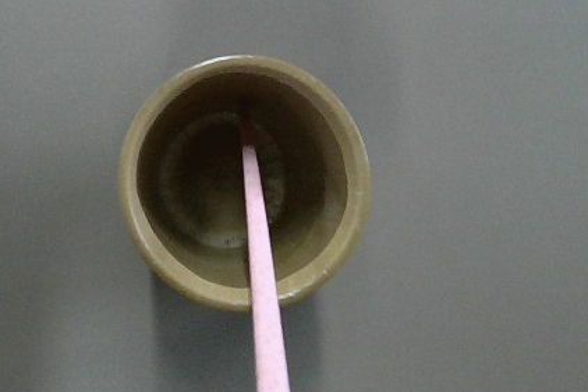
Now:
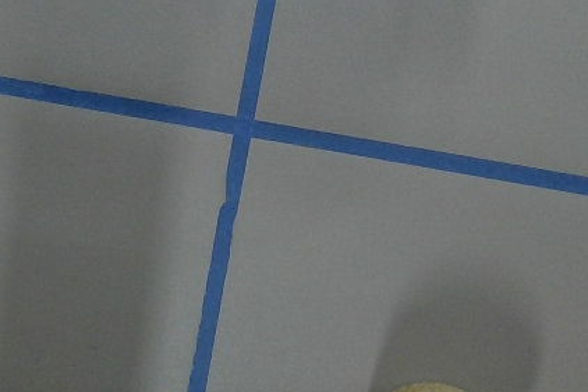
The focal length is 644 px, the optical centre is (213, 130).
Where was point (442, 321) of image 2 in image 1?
[217, 13]
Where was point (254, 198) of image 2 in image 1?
out of view
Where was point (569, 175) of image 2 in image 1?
out of view
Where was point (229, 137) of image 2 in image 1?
out of view
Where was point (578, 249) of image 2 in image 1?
out of view
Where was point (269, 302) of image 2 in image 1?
[33, 16]
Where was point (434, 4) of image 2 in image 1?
out of view
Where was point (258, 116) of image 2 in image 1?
out of view
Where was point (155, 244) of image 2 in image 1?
out of view
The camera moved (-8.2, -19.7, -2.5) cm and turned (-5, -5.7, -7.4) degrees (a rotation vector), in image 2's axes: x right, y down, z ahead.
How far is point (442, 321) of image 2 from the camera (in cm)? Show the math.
Same point in image 1: (217, 13)
Lens distortion: small
Without the rotation = (217, 13) rotated by (5, 5.7, 7.4) degrees = (301, -41)
Parallax in y = -41 - 321 = -362 px
Pixels from centre = -41 - 130 = -171 px
Depth = (focal length * move down - pixels from centre * move ahead) / parallax = (644 * (-19.7) - (-171) * (-2.5)) / (-362) = (-12686.8 - 427.5) / (-362) = -13114.3 / (-362) = 36.2 cm
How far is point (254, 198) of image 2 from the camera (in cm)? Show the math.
Same point in image 1: out of view, so can't triangulate
Estimated depth ≈ 36.4 cm
